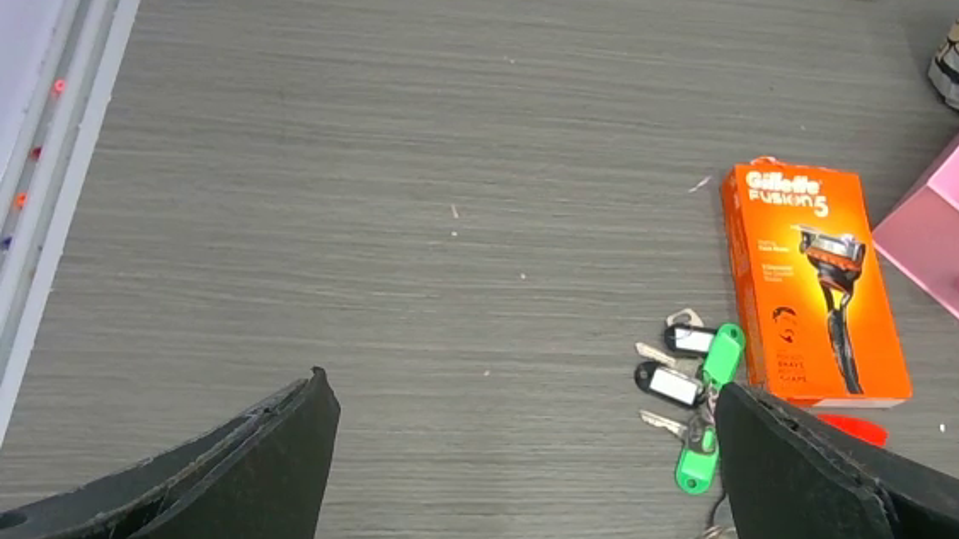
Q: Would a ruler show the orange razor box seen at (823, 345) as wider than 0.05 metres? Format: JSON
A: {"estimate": true}
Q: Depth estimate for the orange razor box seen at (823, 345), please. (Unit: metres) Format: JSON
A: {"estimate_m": 0.437}
